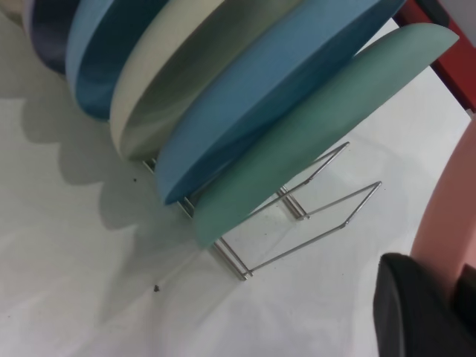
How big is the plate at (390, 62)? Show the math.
Actual size ≈ 15.8 cm
Edge pixels: (195, 225), (435, 24)
Size in the image = √((435 − 195)² + (225 − 24)²) = 313 px
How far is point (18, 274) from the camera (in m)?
0.258
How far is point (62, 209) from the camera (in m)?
0.282
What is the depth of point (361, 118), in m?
0.191
